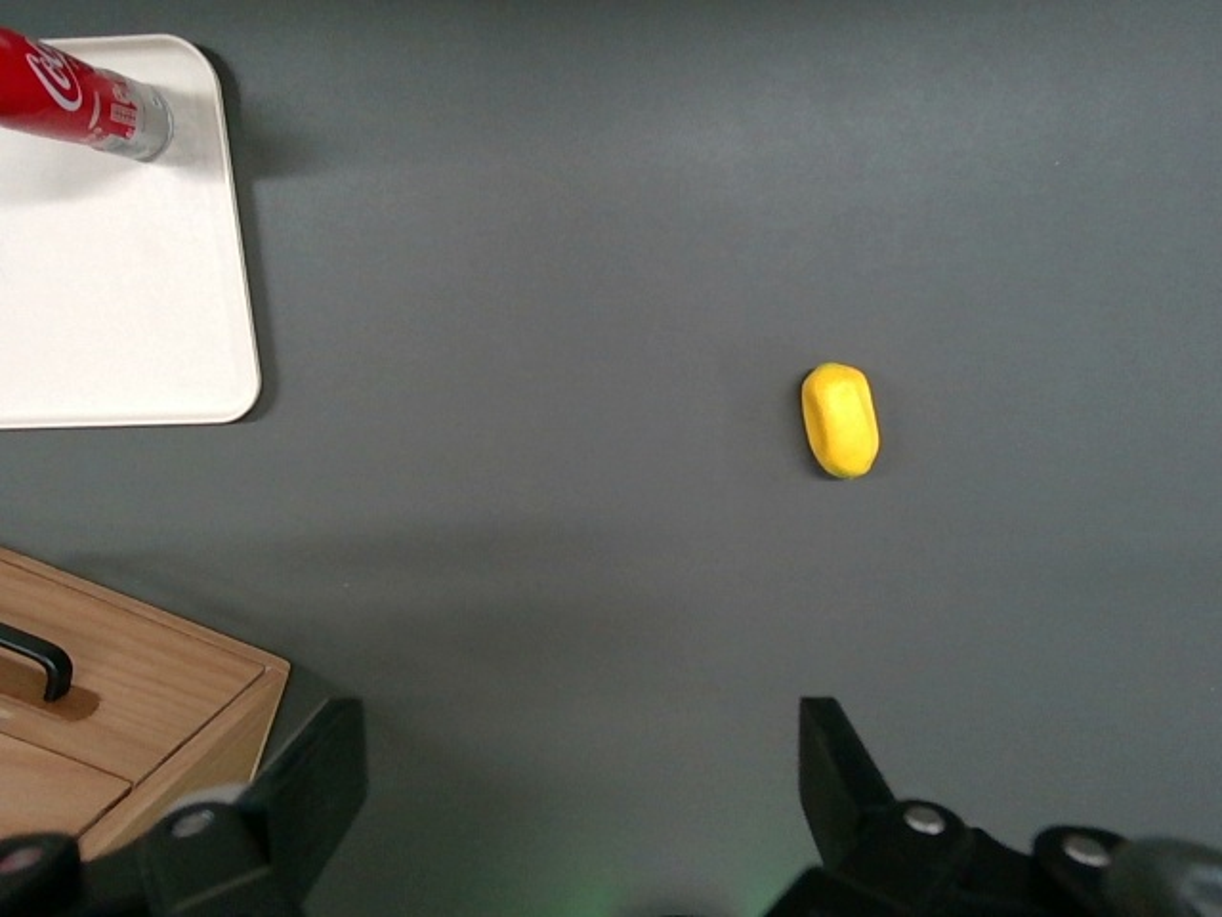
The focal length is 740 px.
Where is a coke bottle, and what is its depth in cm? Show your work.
Position in the image: (75, 100)
Edge pixels: (63, 141), (92, 66)
Apparent size = √((92 − 63)² + (141 − 66)²) = 80 px
True size ≈ 4.9 cm
Depth = focal length × true size / apparent size = 740 × 4.9 / 80 = 45.3 cm
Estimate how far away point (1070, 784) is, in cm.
60.2
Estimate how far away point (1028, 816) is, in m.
0.609
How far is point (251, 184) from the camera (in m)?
0.524
